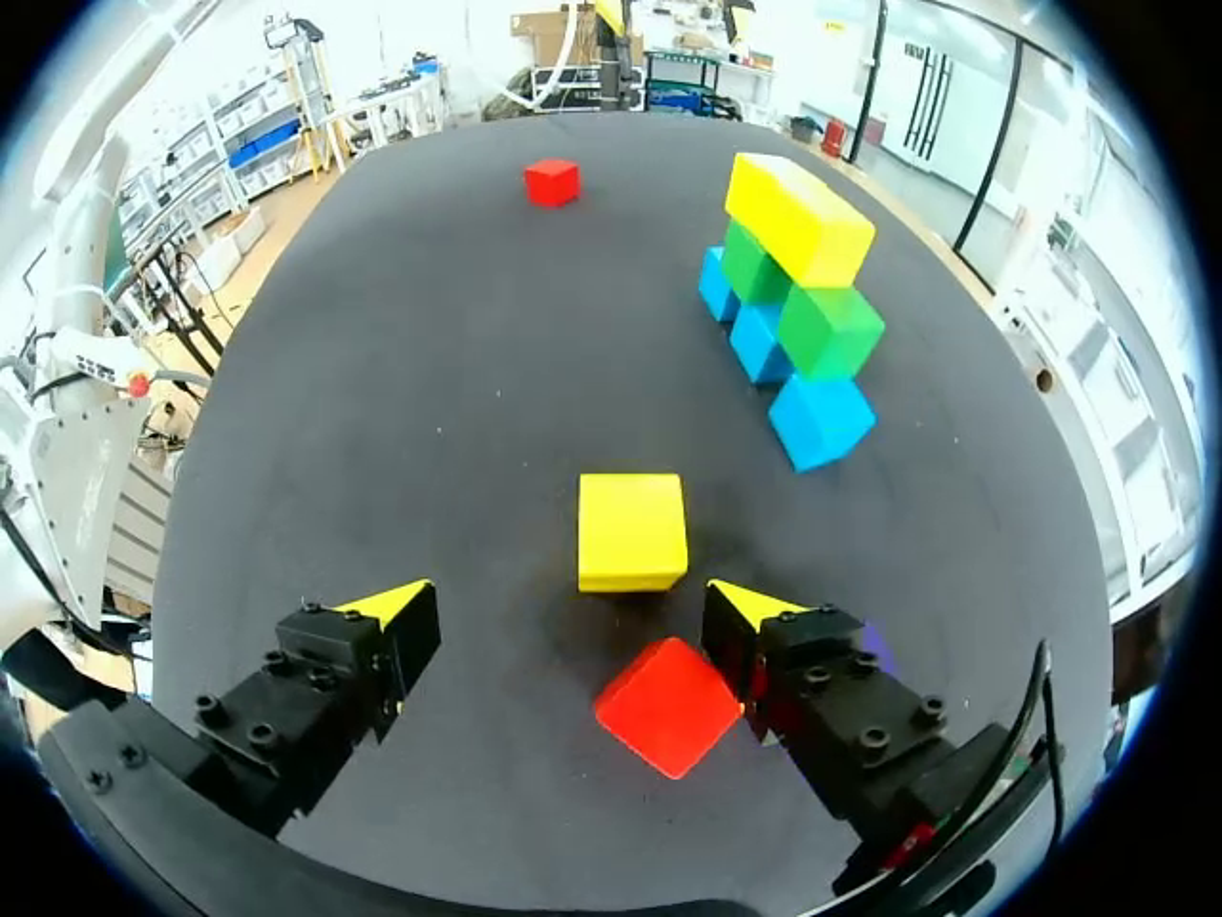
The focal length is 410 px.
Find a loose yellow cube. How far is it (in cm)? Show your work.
Pixel: (634, 532)
Endpoints: (578, 534), (685, 532)
Span in pixels = √((685 - 578)² + (534 - 532)²) = 107 px
Real span ≈ 3.0 cm
Distance = focal length · real span / span in pixels = 410 · 3.0 / 107 = 11.5 cm
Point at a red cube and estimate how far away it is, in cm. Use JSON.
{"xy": [665, 703], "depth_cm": 8.4}
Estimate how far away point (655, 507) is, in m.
0.112
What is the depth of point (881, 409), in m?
0.168
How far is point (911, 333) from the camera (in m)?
0.202
